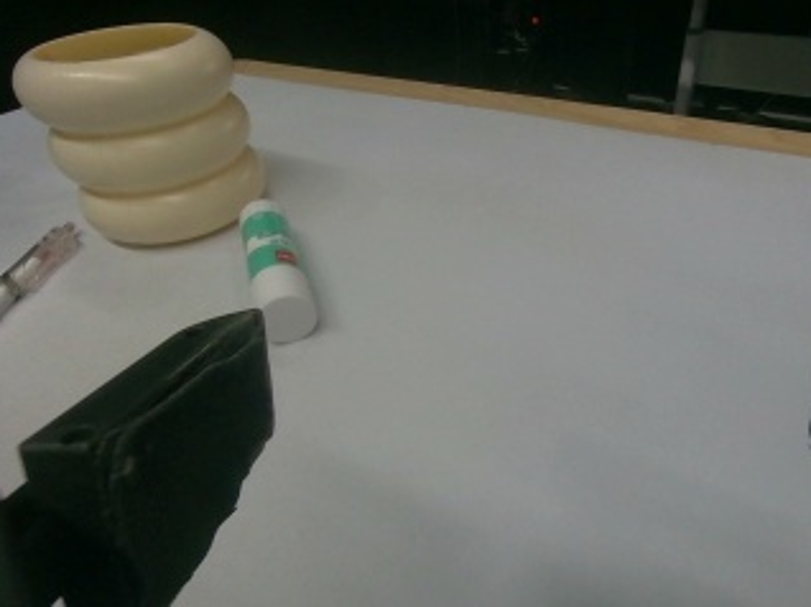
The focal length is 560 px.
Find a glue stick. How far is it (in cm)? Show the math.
Pixel: (279, 289)
Opposite edges: (250, 277), (299, 263)
Apparent span = √((299 - 250)² + (277 - 263)²) = 51 px
Physical span ≈ 2.2 cm
Depth = focal length × physical span / apparent span = 560 × 2.2 / 51 = 24.2 cm
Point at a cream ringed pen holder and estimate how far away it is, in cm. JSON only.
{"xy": [121, 85], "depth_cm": 25.7}
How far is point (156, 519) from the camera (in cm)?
6.1
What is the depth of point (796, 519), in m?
0.171
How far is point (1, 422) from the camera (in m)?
0.216
